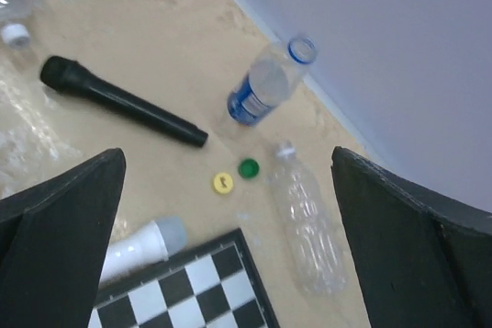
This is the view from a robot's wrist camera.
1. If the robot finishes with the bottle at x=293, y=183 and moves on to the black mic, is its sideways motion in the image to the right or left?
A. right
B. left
B
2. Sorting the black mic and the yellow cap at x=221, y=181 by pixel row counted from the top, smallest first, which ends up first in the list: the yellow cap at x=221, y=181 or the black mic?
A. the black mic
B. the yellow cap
A
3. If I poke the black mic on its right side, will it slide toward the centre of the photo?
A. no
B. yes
A
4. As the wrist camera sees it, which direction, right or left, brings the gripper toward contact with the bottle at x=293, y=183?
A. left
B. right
B
